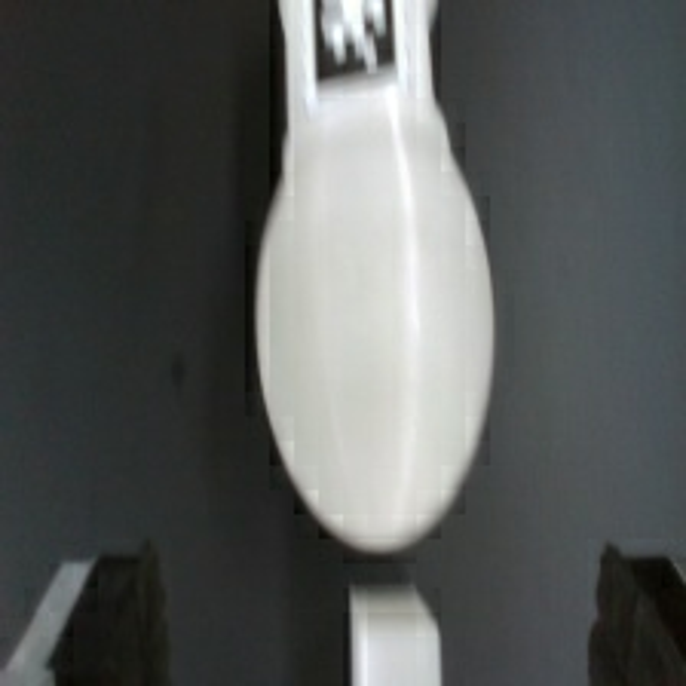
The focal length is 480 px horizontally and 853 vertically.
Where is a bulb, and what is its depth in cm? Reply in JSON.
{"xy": [375, 301], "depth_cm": 10.4}
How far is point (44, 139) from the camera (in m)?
0.154
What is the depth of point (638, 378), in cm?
16.0
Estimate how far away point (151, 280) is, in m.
0.153
